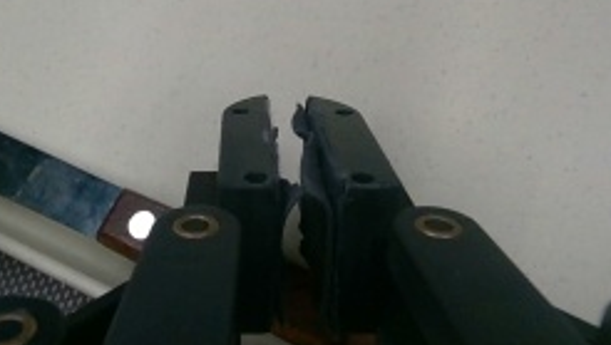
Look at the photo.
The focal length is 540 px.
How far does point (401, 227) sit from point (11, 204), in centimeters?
9.0

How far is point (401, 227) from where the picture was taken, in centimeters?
7.8

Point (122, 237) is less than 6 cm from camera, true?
no

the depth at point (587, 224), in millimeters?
109

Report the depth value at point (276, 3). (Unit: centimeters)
13.0

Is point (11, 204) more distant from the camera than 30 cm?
no

